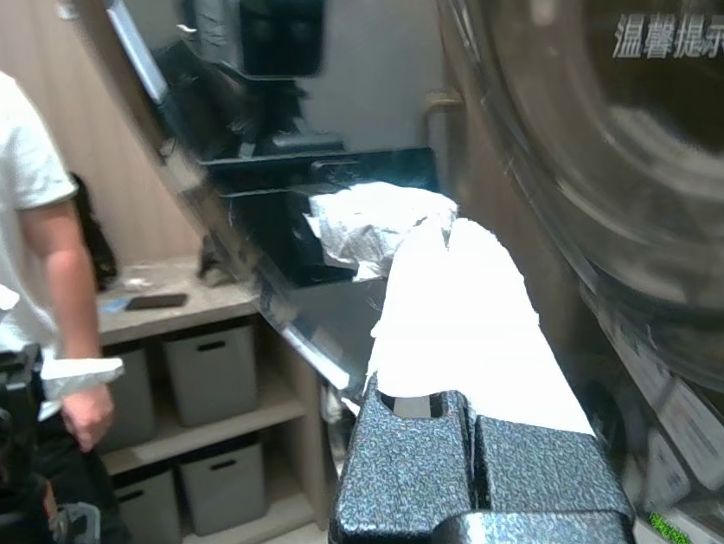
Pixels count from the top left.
* **measured depth of pixel x=67, y=263:** 4.0 ft.
* **depth to pixel x=159, y=425:** 5.7 ft.
* **pixel x=274, y=464 z distance from camera:** 7.1 ft.
* **depth of pixel x=208, y=501:** 6.1 ft.
* **depth reading for pixel x=265, y=381:** 6.4 ft.
